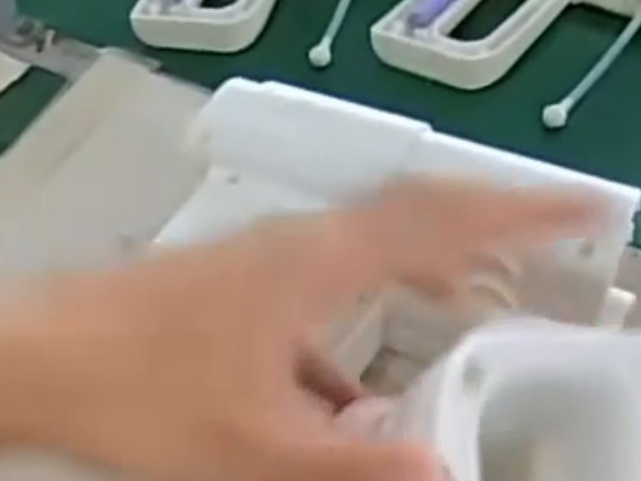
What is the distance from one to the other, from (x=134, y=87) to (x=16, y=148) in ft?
0.285

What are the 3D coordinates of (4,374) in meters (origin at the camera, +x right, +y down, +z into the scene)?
(-0.072, 0.030, 0.249)

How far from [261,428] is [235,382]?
12 millimetres

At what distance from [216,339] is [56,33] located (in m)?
0.589

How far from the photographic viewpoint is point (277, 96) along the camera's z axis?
0.542 meters

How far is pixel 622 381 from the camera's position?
276mm

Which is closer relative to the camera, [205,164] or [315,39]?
[205,164]

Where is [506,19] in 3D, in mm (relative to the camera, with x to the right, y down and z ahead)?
(125, -149, 756)

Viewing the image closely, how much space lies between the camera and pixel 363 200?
0.982 feet

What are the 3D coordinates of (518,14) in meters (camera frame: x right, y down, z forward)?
(0.134, -0.153, 0.760)

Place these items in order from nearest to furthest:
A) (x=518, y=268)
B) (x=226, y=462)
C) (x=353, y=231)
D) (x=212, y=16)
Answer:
(x=226, y=462) < (x=353, y=231) < (x=518, y=268) < (x=212, y=16)

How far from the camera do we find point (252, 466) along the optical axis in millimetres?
250

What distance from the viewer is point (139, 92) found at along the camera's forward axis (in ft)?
2.355

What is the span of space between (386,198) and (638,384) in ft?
0.261

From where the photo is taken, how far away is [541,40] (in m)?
0.764

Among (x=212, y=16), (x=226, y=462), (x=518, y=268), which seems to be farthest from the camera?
(x=212, y=16)

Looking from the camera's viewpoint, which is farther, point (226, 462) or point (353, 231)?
point (353, 231)

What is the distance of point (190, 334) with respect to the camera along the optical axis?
10.01 inches

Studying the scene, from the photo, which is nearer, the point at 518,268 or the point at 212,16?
the point at 518,268

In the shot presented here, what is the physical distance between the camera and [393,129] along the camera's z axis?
0.531 metres

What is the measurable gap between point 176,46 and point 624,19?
1.001 ft

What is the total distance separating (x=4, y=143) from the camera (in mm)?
706

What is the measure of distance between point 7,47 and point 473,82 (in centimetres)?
33.0
